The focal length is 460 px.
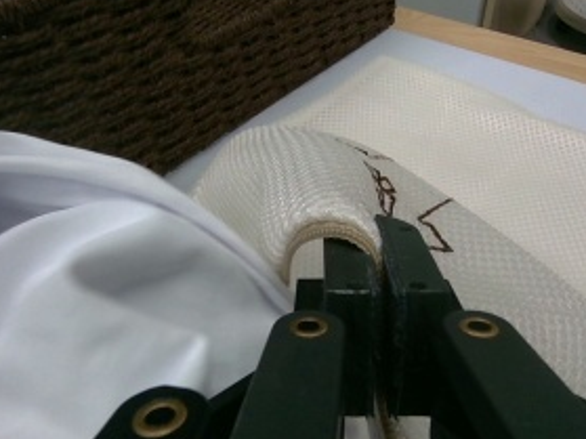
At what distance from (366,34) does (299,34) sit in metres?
0.089

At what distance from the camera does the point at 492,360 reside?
60 millimetres

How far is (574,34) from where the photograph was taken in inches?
62.41

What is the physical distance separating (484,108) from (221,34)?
0.589 ft

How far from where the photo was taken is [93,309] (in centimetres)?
13.8

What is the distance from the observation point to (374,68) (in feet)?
1.169

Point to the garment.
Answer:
[43,288]

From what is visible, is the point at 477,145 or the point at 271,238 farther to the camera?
the point at 477,145

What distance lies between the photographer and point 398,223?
11.4 centimetres

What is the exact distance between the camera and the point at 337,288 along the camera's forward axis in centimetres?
8.1

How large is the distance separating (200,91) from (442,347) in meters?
0.251

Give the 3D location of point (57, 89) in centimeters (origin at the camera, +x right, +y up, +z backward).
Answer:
(-11.0, 6.1, -22.4)

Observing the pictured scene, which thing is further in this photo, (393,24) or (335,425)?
(393,24)

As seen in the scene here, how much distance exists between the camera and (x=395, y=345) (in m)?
0.079

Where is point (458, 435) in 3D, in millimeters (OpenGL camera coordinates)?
(24, -32, -64)

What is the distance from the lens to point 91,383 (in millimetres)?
134

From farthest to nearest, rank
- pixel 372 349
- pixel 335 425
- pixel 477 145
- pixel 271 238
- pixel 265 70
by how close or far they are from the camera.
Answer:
pixel 265 70, pixel 477 145, pixel 271 238, pixel 372 349, pixel 335 425

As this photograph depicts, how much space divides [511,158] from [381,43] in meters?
0.181

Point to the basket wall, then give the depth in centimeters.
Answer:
[148, 45], 24.8 centimeters
